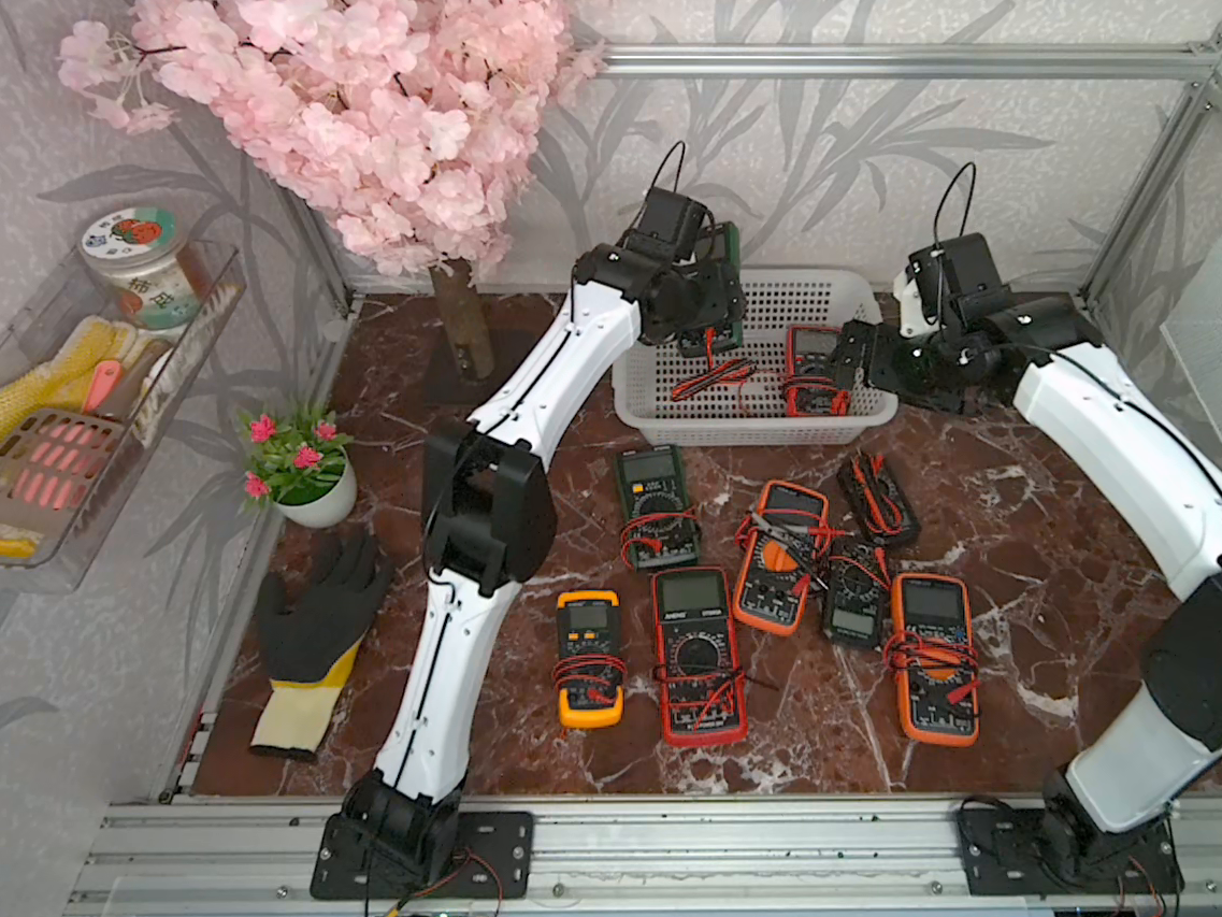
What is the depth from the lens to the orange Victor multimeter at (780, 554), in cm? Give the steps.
Real size ≈ 17.7 cm
Opposite edges: (760, 627), (799, 481)
Apparent size = √((799 − 760)² + (627 − 481)²) = 151 px
Focal length ≈ 790 px
Depth = focal length × real size ÷ apparent size = 790 × 17.7 ÷ 151 = 92.6 cm
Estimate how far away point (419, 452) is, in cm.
104.8
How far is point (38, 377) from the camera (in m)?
0.664
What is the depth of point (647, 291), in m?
0.702
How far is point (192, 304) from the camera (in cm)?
75.3
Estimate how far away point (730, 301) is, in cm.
88.7
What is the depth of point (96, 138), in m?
0.766
